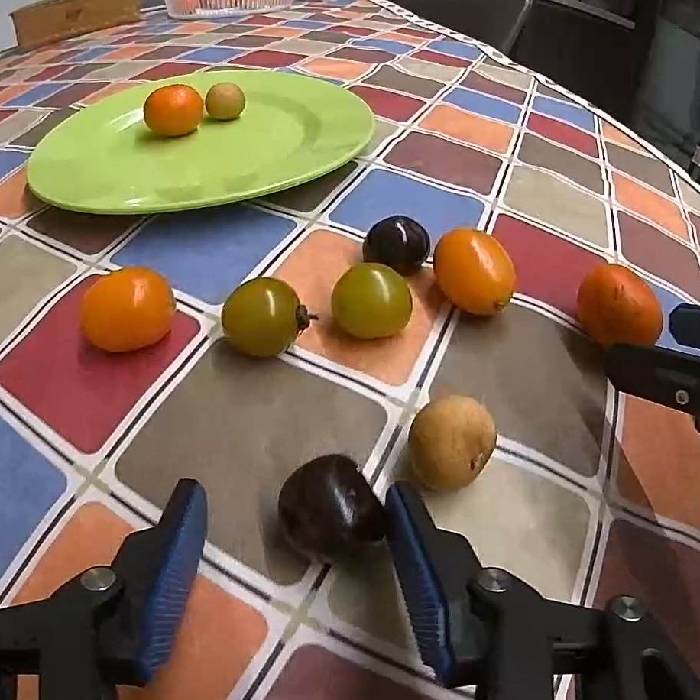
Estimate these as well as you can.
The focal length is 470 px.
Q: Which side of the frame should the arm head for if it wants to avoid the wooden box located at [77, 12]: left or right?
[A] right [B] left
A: A
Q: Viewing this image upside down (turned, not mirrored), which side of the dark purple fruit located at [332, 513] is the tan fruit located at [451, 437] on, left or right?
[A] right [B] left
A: B
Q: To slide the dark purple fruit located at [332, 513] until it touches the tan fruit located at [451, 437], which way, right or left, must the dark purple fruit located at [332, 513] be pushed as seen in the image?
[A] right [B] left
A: A
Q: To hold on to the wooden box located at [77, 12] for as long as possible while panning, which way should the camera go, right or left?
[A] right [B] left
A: B
